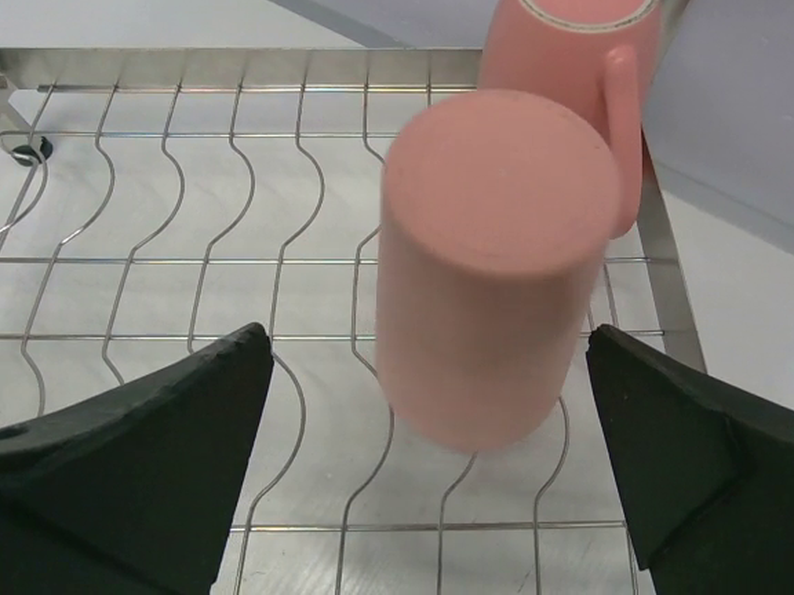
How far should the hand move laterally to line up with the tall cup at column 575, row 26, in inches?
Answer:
right: 2.0 in
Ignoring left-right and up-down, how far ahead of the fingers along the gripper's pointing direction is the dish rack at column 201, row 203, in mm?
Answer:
164 mm
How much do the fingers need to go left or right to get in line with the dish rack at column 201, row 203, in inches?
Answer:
left: 5.7 in
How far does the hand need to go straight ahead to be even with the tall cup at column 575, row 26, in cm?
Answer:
10.7 cm
